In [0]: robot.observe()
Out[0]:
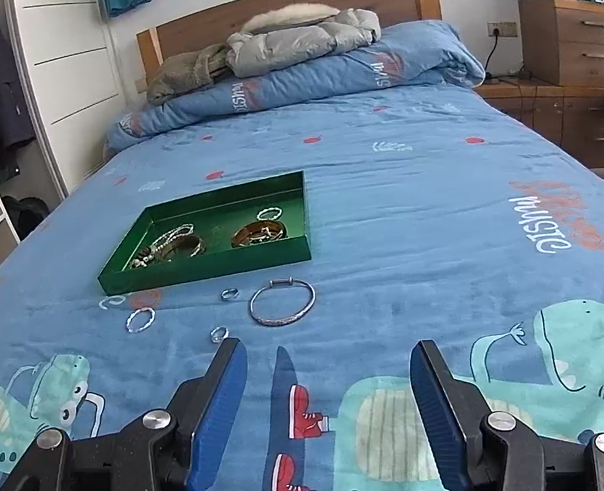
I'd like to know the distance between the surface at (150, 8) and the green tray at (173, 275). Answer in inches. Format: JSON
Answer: {"result_in": 75.5}
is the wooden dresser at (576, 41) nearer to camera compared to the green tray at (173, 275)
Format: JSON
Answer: {"result": false}
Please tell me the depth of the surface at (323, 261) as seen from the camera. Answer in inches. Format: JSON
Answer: {"result_in": 17.7}
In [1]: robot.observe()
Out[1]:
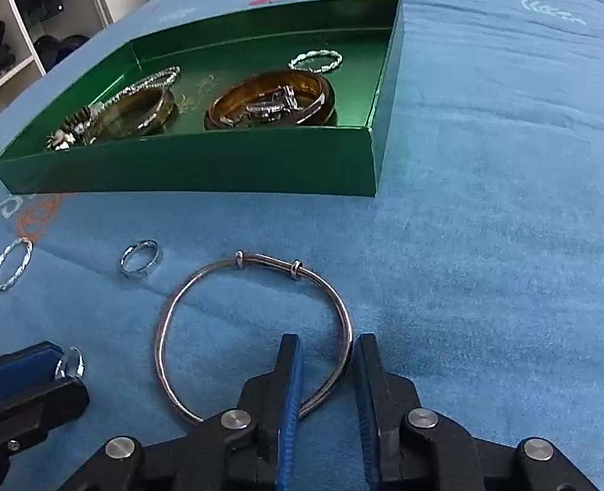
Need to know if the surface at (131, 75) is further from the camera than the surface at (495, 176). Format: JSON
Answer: {"result": true}
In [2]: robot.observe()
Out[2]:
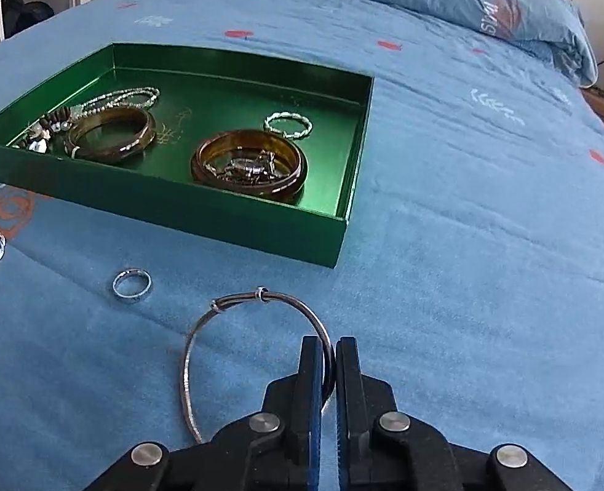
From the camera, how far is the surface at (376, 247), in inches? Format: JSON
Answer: {"result_in": 8.7}
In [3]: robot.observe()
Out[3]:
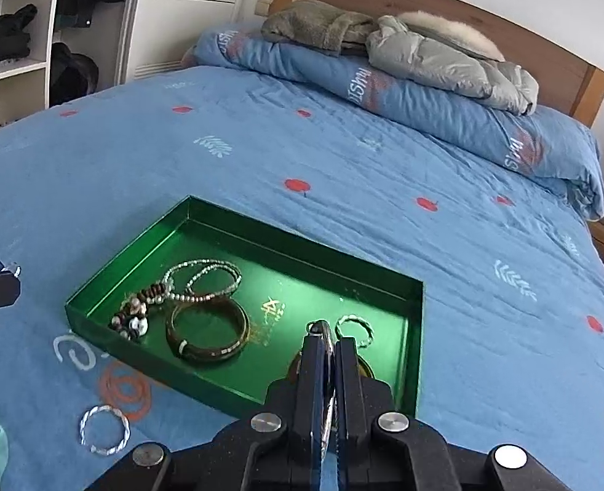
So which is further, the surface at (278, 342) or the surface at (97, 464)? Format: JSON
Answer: {"result": "surface at (278, 342)"}
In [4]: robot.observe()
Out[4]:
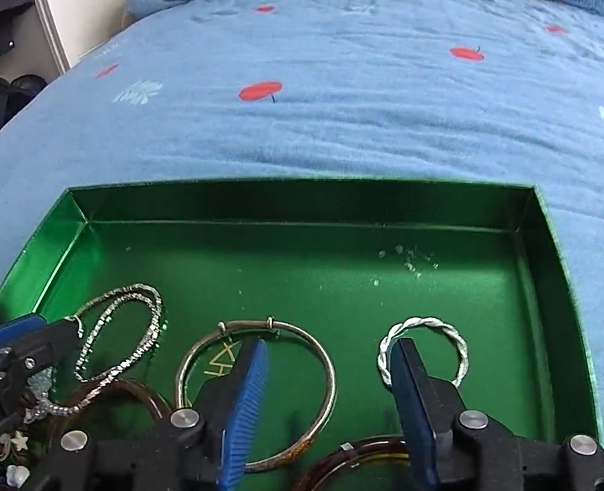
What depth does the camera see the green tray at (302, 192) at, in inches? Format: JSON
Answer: {"result_in": 7.9}
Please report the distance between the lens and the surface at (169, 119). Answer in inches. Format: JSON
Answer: {"result_in": 13.6}
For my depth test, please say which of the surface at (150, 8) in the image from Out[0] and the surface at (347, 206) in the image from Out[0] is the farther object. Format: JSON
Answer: {"result": "surface at (150, 8) in the image from Out[0]"}
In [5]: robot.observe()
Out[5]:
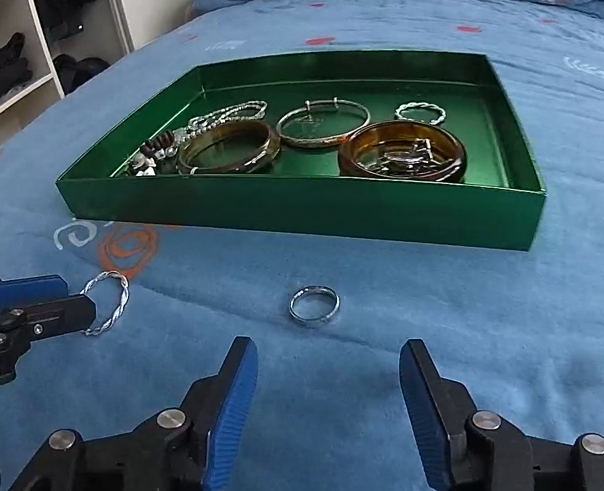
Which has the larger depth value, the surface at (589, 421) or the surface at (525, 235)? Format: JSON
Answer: {"result": "surface at (525, 235)"}
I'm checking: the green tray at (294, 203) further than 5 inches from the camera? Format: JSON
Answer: {"result": true}
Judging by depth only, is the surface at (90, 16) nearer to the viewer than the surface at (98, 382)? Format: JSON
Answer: {"result": false}
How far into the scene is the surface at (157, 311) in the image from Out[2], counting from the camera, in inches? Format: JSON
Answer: {"result_in": 6.7}
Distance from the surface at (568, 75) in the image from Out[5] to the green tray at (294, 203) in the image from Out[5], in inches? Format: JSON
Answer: {"result_in": 15.8}
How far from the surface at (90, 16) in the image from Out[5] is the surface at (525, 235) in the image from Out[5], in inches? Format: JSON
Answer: {"result_in": 66.1}
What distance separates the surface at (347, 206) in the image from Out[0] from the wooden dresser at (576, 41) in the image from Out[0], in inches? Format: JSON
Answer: {"result_in": 61.2}
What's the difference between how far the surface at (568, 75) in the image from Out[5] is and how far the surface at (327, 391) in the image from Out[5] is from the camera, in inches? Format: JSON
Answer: {"result_in": 8.2}
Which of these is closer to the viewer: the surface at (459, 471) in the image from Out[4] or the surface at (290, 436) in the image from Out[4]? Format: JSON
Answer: {"result": "surface at (459, 471) in the image from Out[4]"}
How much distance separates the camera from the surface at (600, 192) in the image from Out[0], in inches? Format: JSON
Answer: {"result_in": 17.9}
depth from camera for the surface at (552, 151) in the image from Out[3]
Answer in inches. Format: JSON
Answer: {"result_in": 39.4}
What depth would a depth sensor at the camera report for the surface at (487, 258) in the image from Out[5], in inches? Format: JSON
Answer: {"result_in": 6.3}
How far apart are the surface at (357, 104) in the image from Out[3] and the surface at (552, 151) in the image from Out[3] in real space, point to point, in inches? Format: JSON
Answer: {"result_in": 26.3}
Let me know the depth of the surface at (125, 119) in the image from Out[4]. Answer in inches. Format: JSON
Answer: {"result_in": 14.6}
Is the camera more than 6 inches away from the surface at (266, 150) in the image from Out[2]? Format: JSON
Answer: {"result": true}
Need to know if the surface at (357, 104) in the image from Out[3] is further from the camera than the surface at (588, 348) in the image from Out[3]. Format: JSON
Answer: {"result": true}
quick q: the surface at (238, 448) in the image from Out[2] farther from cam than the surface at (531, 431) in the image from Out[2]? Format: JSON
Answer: {"result": false}
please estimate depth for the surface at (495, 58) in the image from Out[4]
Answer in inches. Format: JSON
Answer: {"result_in": 14.8}
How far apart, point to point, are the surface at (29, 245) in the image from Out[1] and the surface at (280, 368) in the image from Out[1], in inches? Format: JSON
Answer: {"result_in": 7.8}
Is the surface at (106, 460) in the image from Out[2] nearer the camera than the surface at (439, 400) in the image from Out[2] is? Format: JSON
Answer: {"result": true}
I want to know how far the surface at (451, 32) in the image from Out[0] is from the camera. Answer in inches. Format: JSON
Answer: {"result_in": 54.3}
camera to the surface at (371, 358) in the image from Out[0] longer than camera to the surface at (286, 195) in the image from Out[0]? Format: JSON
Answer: {"result": false}
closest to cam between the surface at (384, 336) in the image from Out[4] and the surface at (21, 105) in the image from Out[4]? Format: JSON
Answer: {"result": "surface at (384, 336) in the image from Out[4]"}
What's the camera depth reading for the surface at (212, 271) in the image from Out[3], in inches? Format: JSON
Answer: {"result_in": 15.5}
